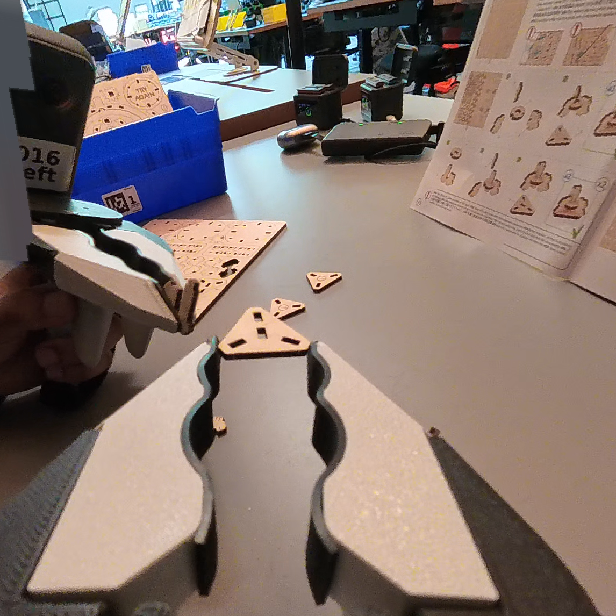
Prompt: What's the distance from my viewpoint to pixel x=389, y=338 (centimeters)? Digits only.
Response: 29.1

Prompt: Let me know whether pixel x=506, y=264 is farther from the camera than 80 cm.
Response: Nope.

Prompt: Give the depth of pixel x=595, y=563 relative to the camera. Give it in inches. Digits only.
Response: 6.3

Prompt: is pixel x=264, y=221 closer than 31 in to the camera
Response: Yep.

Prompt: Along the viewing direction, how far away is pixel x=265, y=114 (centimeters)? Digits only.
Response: 86.5

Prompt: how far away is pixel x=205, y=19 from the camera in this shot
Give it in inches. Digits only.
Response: 46.4

